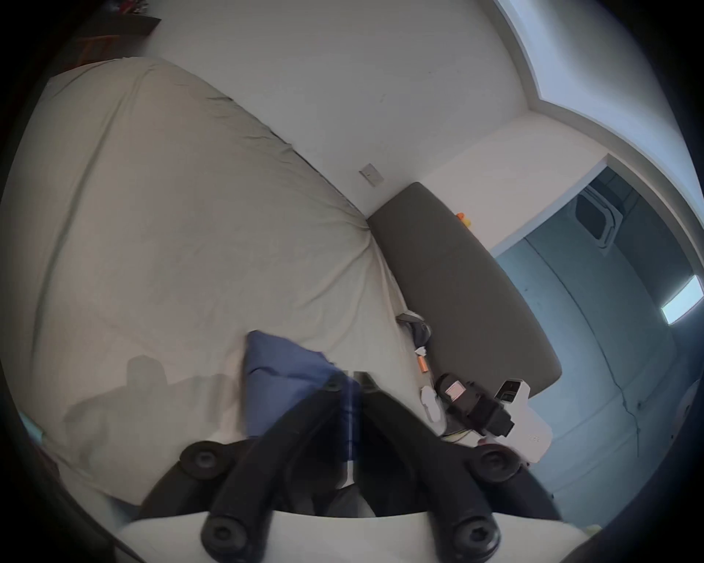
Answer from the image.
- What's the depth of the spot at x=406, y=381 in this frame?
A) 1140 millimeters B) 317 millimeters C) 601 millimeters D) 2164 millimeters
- C
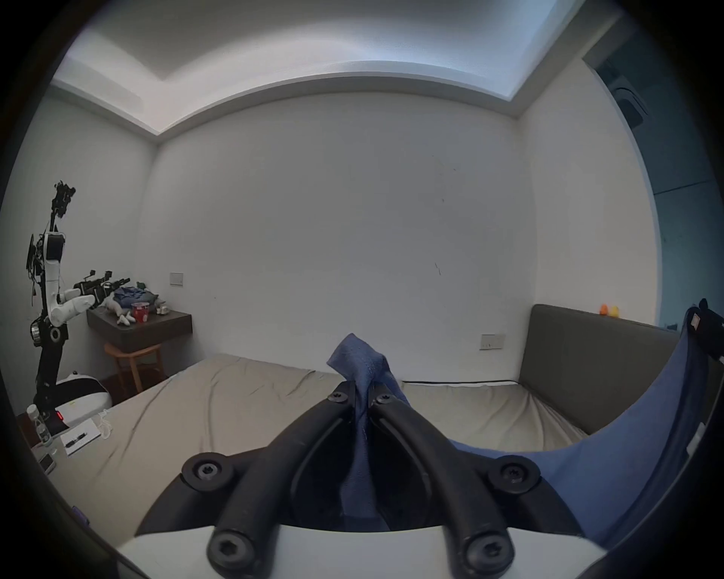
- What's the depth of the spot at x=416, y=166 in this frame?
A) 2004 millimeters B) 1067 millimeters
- B
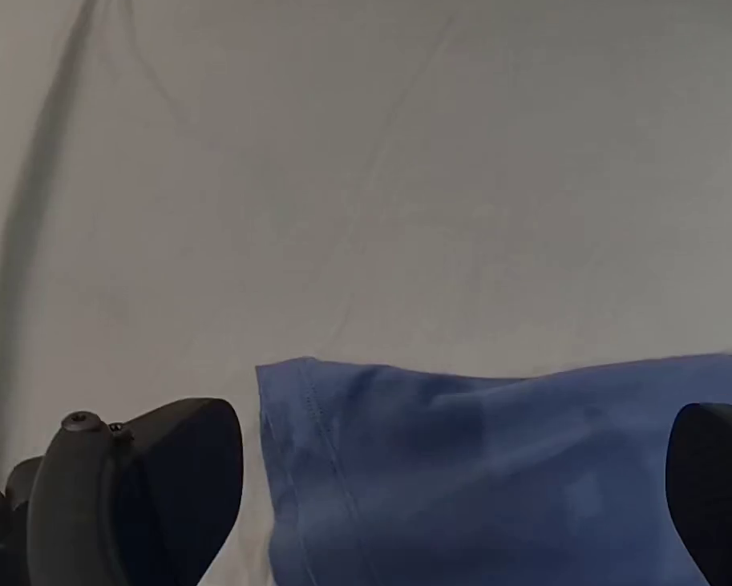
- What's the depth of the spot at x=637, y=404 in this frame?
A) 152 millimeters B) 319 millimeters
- A
